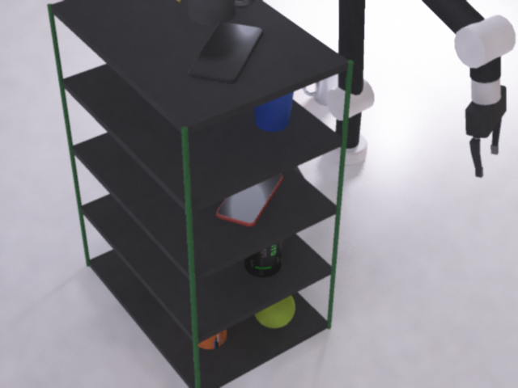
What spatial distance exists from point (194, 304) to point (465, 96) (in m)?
1.175

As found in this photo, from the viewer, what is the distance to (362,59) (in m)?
2.103

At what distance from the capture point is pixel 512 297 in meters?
1.931

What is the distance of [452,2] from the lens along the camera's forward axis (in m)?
1.752

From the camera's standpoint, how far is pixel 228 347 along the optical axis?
1810 millimetres

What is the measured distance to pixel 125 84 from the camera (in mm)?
1686

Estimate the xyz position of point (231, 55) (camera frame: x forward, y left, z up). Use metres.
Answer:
(1.472, 0.041, 0.211)

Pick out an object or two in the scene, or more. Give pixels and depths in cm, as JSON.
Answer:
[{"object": "phone", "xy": [249, 202], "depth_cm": 166.2}]

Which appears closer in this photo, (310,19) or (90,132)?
(90,132)

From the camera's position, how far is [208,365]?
69.93 inches

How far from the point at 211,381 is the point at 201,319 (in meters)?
0.149

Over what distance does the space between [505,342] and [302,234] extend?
480 millimetres

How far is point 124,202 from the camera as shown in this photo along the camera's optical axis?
5.487 ft

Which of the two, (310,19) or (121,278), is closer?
(121,278)

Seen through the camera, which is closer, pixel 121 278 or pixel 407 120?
pixel 121 278

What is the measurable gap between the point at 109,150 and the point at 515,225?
0.896 metres

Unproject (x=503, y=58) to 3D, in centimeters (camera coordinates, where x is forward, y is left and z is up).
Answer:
(260.2, -65.7, 36.4)

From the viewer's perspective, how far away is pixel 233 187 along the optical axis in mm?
1477
